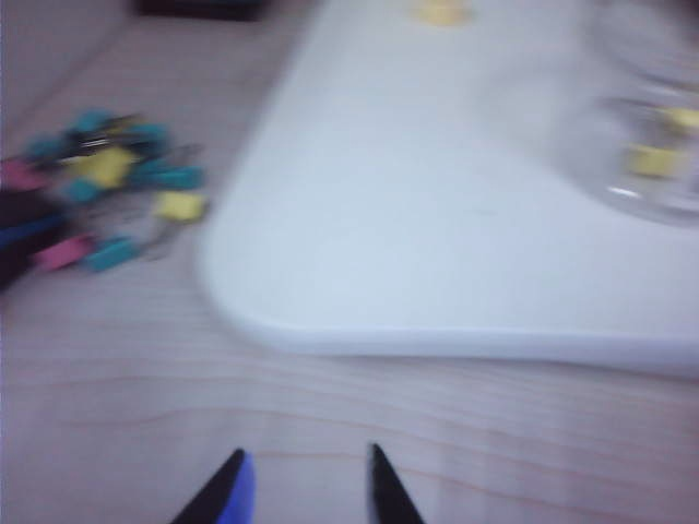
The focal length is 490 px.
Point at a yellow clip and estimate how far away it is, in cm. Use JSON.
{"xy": [178, 206], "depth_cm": 29.9}
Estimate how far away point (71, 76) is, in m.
0.420
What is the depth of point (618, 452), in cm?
19.9
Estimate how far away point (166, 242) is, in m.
0.288
